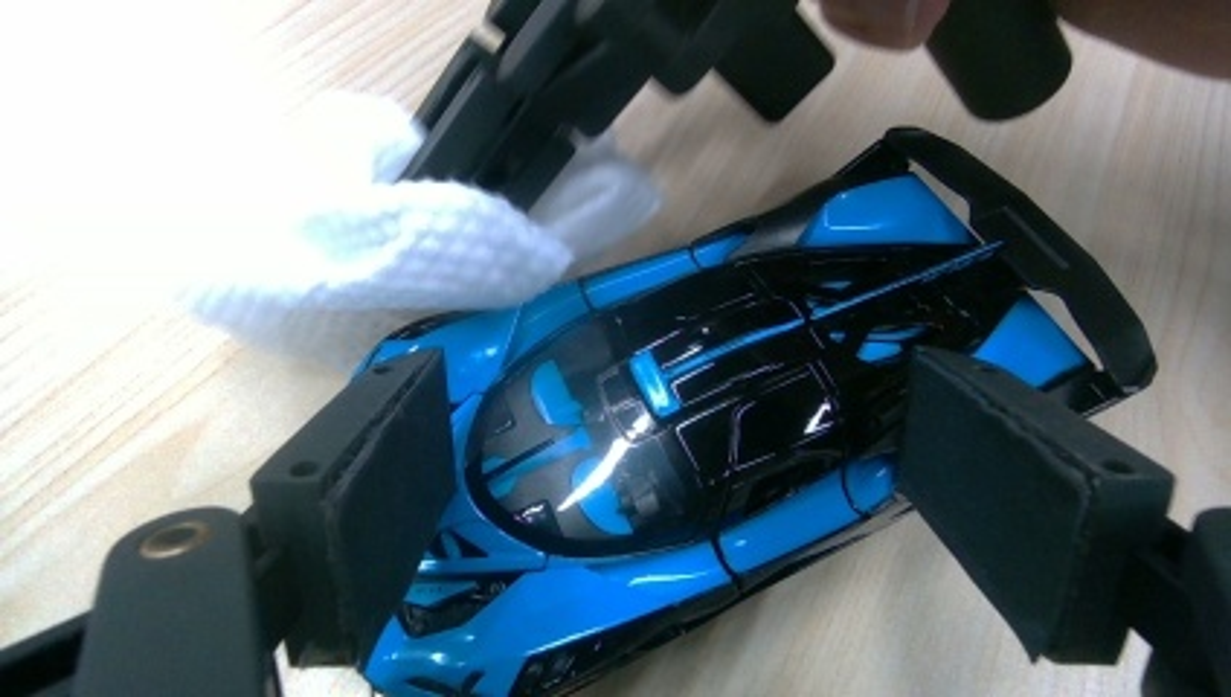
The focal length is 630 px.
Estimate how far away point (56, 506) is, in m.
0.119
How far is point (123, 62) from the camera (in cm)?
18.8
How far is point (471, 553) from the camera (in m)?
0.097
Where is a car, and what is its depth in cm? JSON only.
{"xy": [677, 399], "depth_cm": 9.9}
